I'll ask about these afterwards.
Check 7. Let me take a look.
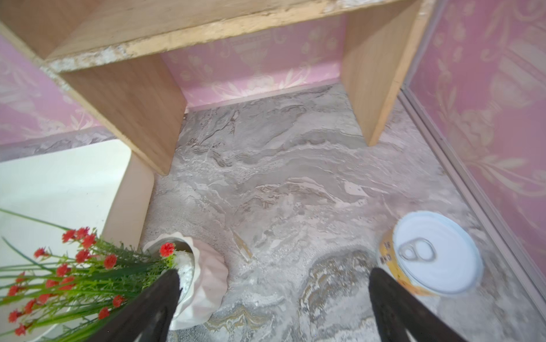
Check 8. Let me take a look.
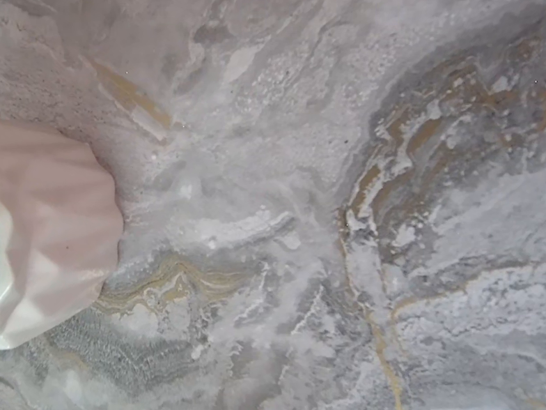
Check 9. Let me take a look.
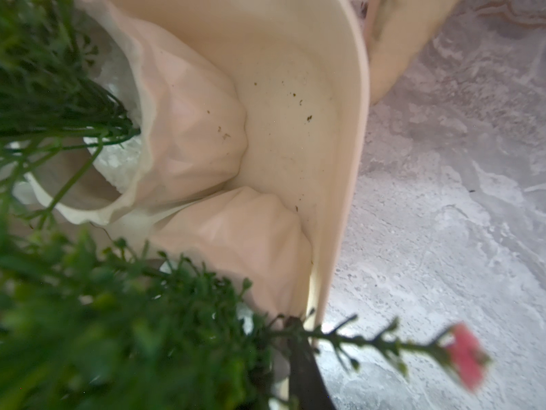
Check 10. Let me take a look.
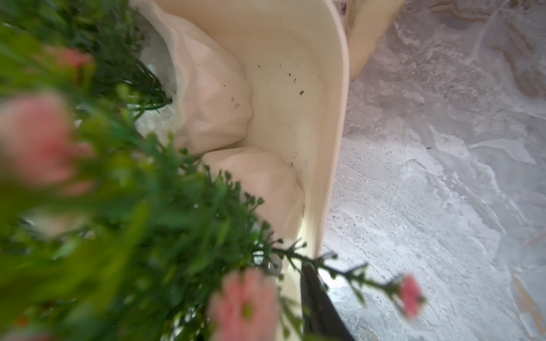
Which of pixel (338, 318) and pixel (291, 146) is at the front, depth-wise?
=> It's pixel (338, 318).
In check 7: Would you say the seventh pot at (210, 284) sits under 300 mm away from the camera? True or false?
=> True.
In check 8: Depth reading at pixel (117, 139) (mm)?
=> Approximately 211 mm.
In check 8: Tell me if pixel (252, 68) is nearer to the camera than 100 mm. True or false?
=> False.
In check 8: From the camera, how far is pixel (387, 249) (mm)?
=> Maybe 202 mm.
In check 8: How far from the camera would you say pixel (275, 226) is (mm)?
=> Depth: 206 mm.
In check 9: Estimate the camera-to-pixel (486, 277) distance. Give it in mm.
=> Estimated at 137 mm.
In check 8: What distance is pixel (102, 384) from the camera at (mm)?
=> Close to 221 mm.
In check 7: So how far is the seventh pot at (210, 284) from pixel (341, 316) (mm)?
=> About 156 mm.
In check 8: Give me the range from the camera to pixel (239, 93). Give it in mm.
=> Roughly 204 mm.
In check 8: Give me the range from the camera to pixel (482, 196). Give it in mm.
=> Close to 197 mm.
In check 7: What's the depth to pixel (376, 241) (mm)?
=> I'd say 264 mm.
